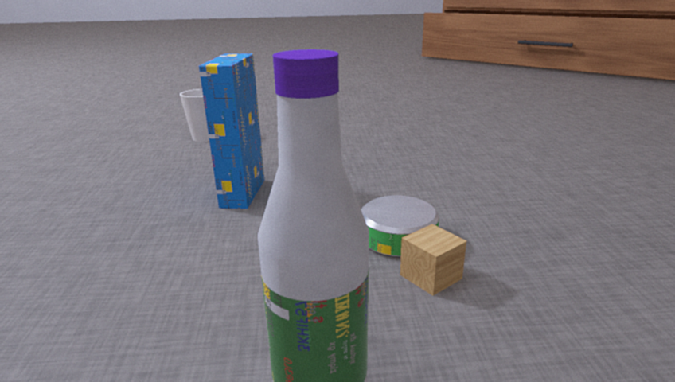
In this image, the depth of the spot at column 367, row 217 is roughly forty-eight centimetres.
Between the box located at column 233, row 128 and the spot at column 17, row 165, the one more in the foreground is the box located at column 233, row 128.
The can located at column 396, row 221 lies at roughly forty-seven centimetres from the camera.
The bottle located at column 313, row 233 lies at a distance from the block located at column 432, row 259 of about twenty-one centimetres.
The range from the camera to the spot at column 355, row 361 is twenty-six centimetres.
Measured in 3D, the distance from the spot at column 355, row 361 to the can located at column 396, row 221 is twenty-three centimetres.
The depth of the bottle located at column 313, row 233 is twenty-two centimetres.
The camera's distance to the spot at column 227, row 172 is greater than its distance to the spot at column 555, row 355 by twenty-one centimetres.
